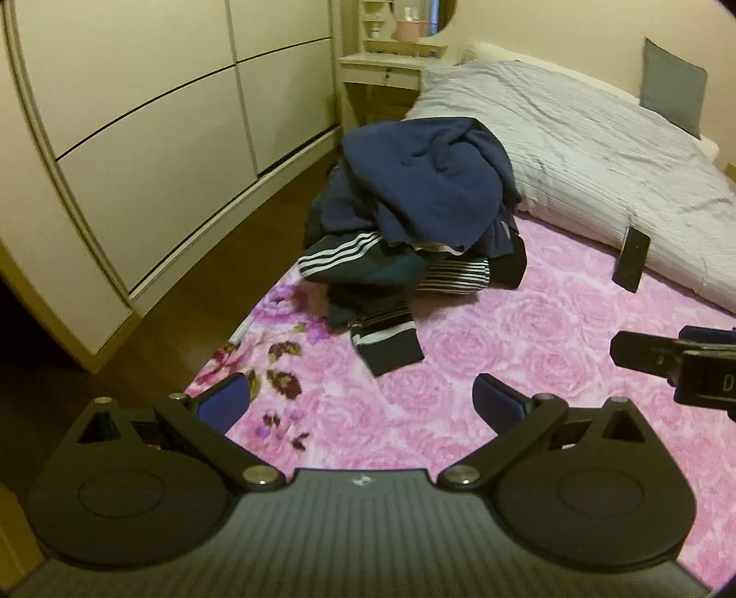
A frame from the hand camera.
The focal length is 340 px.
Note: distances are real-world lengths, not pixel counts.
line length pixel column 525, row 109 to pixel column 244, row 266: 128.4 cm
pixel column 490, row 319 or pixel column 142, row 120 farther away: Pixel column 142, row 120
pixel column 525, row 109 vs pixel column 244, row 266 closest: Pixel column 525, row 109
